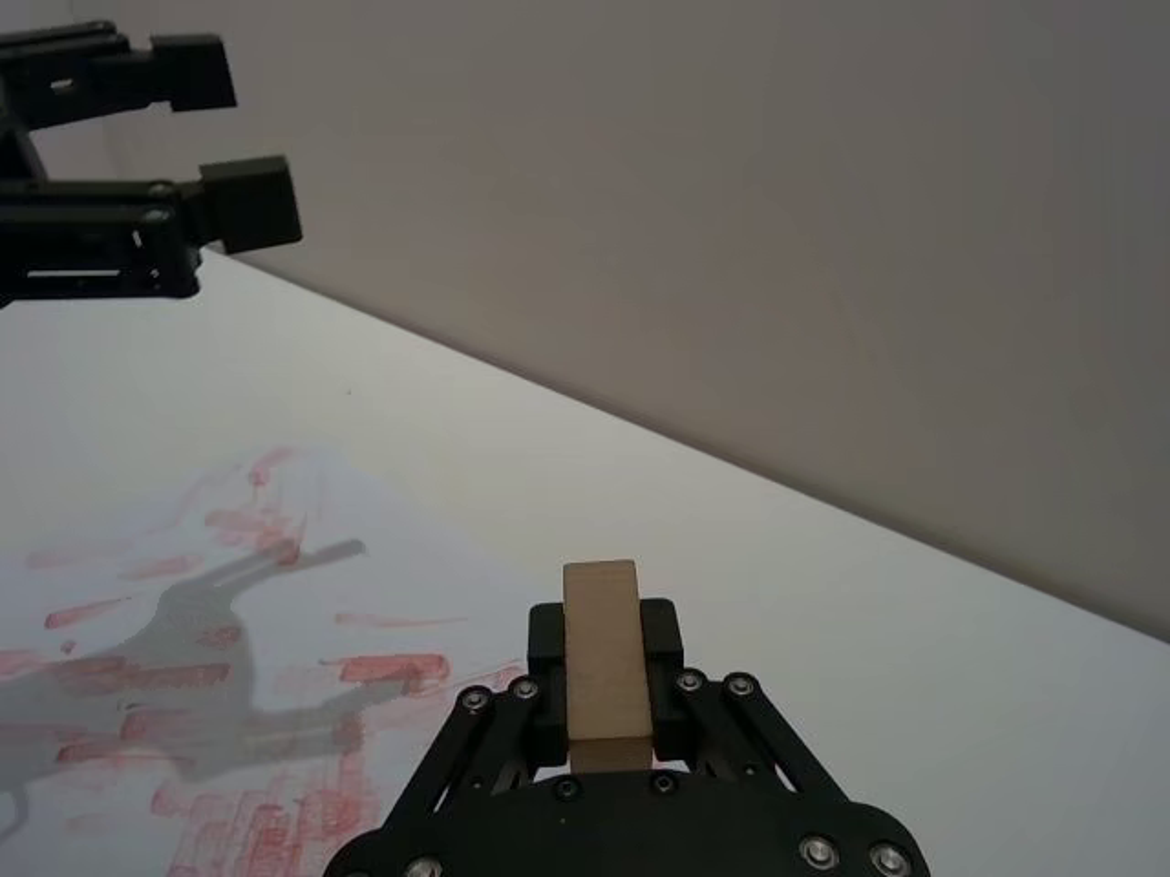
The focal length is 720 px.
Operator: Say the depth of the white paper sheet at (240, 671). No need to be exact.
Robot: about 11 inches
